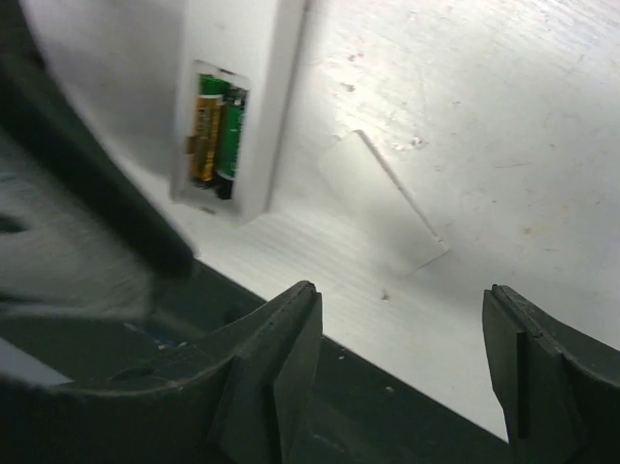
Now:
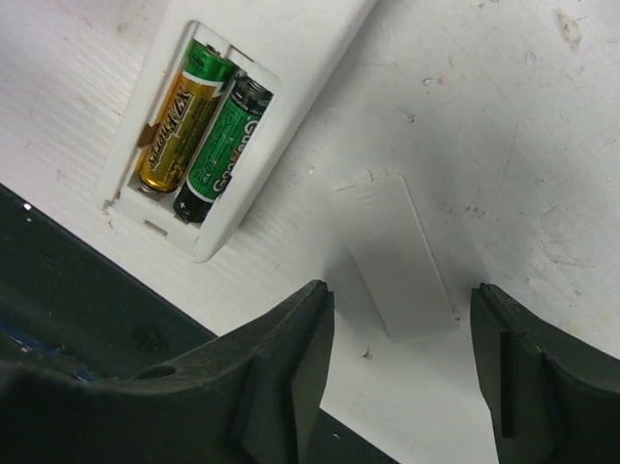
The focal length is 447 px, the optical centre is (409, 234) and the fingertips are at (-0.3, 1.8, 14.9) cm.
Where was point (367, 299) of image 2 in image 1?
[371, 245]
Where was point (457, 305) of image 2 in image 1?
[436, 229]
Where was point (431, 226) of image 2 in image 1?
[394, 165]
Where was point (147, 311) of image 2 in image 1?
[228, 298]
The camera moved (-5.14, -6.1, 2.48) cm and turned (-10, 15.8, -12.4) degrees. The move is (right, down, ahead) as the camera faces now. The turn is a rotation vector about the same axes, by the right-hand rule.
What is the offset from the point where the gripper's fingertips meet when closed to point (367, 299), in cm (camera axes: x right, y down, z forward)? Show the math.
Same point in image 1: (371, 245)
Lens distortion: small
Corrected for the turn = (371, 245) rotated by (10, -15.8, 12.4) degrees = (247, 141)
Shift in y = 141 - 299 = -158 px
Pixels from centre = 141 - 234 = -93 px
Depth = (focal length * move down - pixels from centre * move ahead) / shift = (447 * (-6.1) - (-93) * 2.48) / (-158) = (-2726.7 - (-230.64)) / (-158) = -2496.06 / (-158) = 15.8 cm
Right of the camera = (x - centre x) * depth / focal length = (367 - 409) * 15.8 / 447 = -1.5 cm
Down from the camera = (y - centre y) * depth / focal length = (299 - 234) * 15.8 / 447 = 2.3 cm
From the fingertips = (right, down, depth) - fingertips = (-1.5, 2.3, 15.8) - (-0.3, 1.8, 14.9) = (-1.2, 0.5, 0.9) cm
Between the fingers? yes
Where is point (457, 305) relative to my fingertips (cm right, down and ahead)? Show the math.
Same point in image 1: (436, 229)
Lens distortion: small
Corrected for the turn = (436, 229) rotated by (10, -15.8, 12.4) degrees = (320, 142)
Shift in y = 142 - 305 = -163 px
Pixels from centre = 142 - 234 = -92 px
Depth = (focal length * move down - pixels from centre * move ahead) / shift = (447 * (-6.1) - (-92) * 2.48) / (-163) = (-2726.7 - (-228.16)) / (-163) = -2498.54 / (-163) = 15.3 cm
Right of the camera = (x - centre x) * depth / focal length = (457 - 409) * 15.3 / 447 = 1.6 cm
Down from the camera = (y - centre y) * depth / focal length = (305 - 234) * 15.3 / 447 = 2.4 cm
From the fingertips = (right, down, depth) - fingertips = (1.6, 2.4, 15.3) - (-0.3, 1.8, 14.9) = (1.9, 0.6, 0.4) cm
Between the fingers? yes
